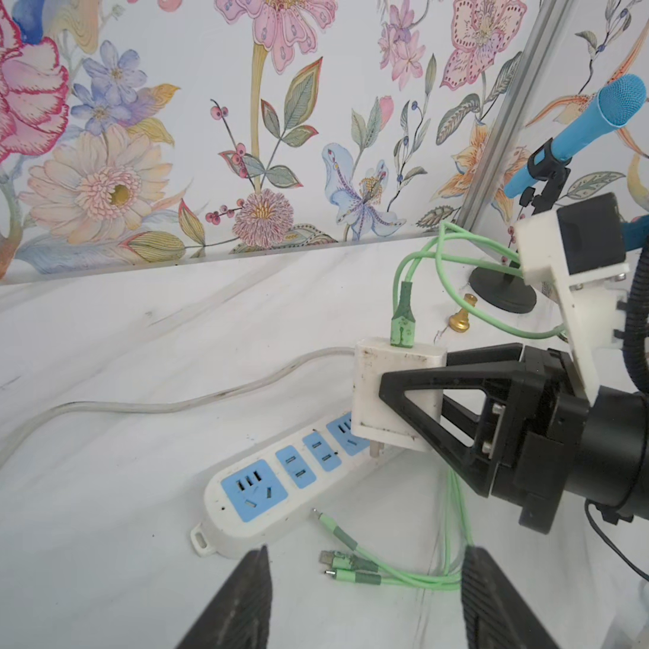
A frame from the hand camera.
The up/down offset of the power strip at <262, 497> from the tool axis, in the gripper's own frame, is 117 millimeters down.
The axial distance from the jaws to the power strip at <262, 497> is 133 millimeters.
